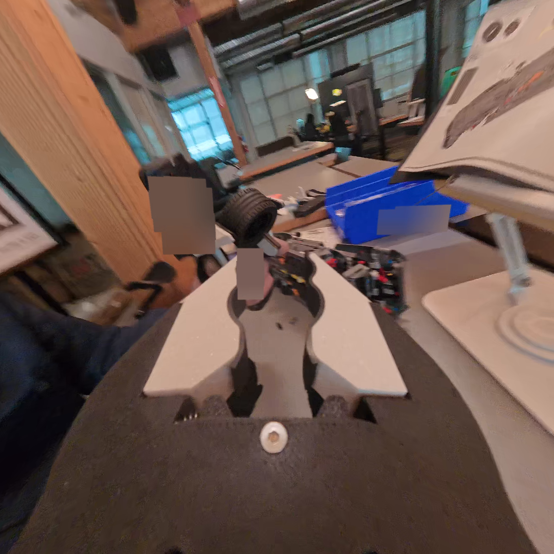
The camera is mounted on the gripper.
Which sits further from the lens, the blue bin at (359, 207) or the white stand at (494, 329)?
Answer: blue bin
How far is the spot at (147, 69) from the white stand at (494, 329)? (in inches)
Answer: 259.7
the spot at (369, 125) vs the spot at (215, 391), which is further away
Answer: spot at (369, 125)
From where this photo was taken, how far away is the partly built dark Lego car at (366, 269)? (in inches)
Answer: 10.9
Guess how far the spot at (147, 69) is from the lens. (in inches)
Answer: 180.3
